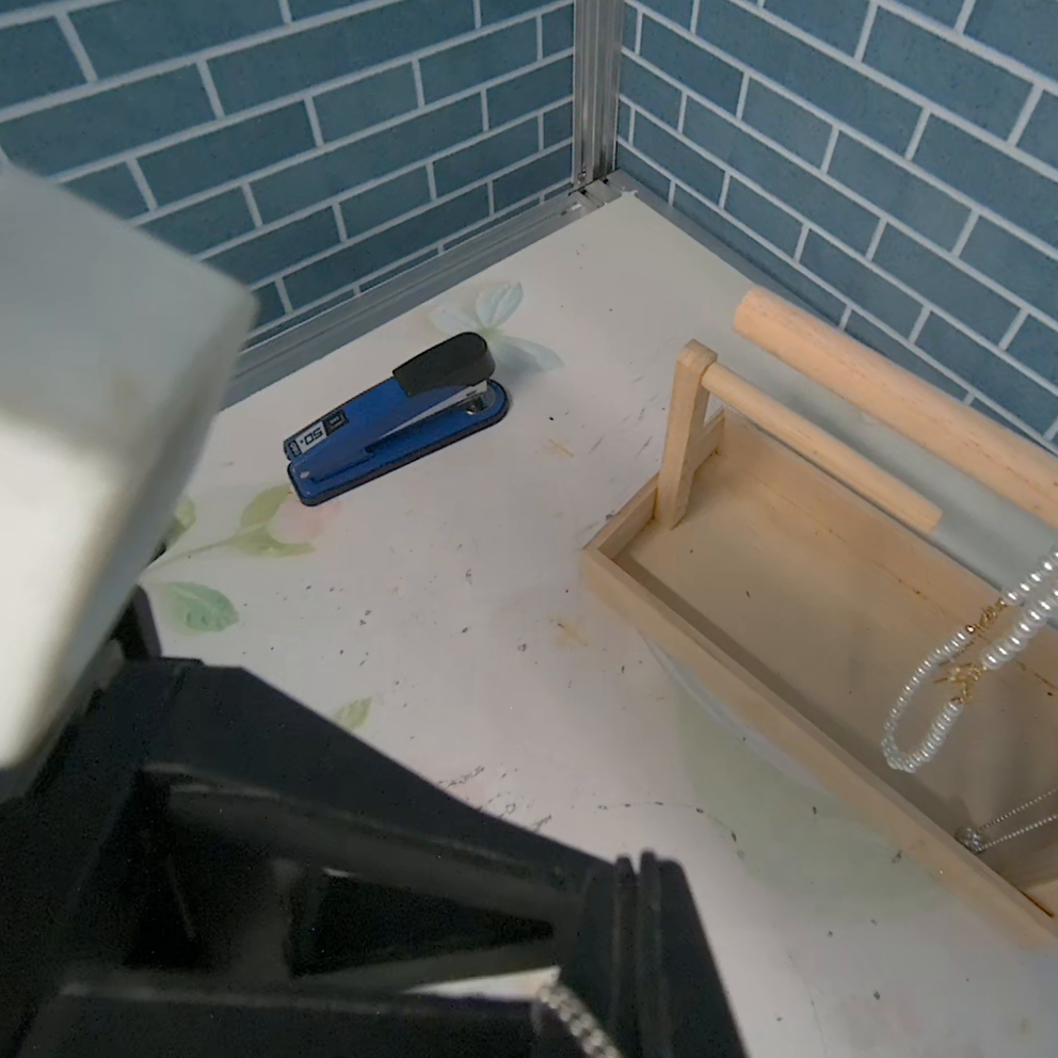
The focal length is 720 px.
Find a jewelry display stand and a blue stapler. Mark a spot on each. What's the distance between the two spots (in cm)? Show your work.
Jewelry display stand: pixel (770, 558), depth ≈ 48.6 cm
Blue stapler: pixel (435, 402), depth ≈ 49.2 cm
Gap in the image plane ≈ 24.8 cm
Depth gap = 49.2 − 48.6 = 0.6 cm
Straight-line distance = √(gap in the image plane² + depth gap²) = √(24.8² + 0.6²) = 24.8 cm
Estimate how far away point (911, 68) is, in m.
0.489
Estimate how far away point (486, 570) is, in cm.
46.4
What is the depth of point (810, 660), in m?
0.448
